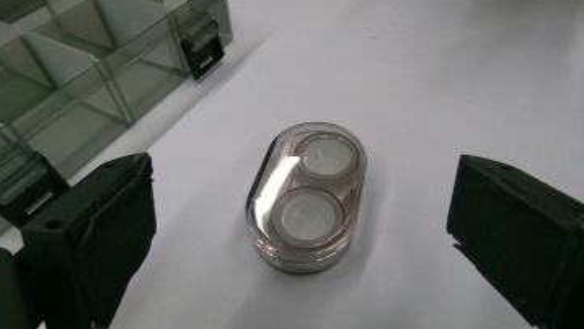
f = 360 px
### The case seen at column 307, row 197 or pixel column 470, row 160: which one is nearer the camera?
Pixel column 470, row 160

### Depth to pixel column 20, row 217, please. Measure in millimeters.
143 millimeters

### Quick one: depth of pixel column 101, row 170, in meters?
0.085 meters

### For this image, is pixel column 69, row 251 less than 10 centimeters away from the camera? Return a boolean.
True

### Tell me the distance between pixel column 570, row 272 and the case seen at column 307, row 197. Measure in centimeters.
8.1 centimeters

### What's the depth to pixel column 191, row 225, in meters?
0.148 meters

